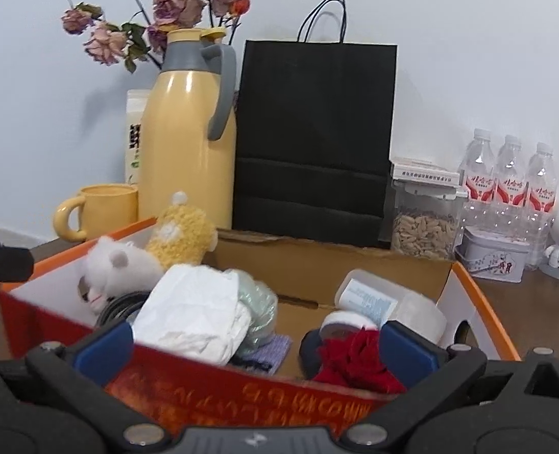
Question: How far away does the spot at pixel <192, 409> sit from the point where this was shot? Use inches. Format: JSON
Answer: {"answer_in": 6.9}

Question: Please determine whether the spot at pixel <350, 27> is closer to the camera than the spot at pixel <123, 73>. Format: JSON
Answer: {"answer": true}

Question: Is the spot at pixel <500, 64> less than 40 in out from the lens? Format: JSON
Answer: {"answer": true}

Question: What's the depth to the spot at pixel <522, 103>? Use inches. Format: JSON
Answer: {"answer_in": 22.0}

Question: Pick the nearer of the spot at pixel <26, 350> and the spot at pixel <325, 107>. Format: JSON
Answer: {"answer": "spot at pixel <26, 350>"}

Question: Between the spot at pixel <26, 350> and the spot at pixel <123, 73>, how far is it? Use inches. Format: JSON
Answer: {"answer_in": 28.6}

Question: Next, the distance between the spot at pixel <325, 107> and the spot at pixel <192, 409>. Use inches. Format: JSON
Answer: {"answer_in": 19.2}

